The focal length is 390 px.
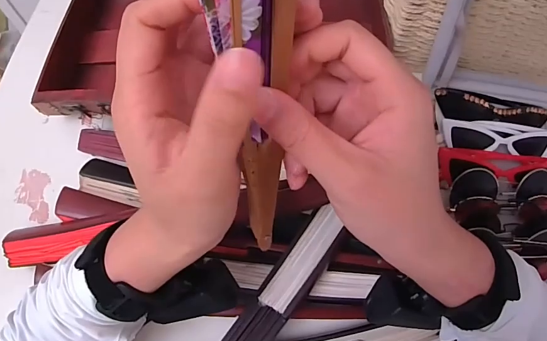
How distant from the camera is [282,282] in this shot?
29.2 centimetres

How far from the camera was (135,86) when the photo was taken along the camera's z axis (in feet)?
0.439

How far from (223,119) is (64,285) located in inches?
6.66

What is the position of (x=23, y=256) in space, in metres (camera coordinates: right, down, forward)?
(-0.244, 0.092, 0.319)

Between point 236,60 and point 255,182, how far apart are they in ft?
0.326

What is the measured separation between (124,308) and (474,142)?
34.7 centimetres

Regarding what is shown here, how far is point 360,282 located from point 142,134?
237 mm

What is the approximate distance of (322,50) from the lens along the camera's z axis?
159mm

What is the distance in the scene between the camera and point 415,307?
0.235 metres

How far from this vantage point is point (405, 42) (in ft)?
1.200

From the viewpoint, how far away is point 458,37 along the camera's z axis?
0.999ft

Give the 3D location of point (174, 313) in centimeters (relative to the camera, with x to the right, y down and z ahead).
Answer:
(-6.6, 10.0, 24.8)

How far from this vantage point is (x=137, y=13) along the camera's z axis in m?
0.126

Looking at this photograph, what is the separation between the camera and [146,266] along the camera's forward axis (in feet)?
0.625

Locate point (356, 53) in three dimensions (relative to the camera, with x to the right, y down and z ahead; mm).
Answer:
(36, -49, 156)

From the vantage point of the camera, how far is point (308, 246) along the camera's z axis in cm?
29.7
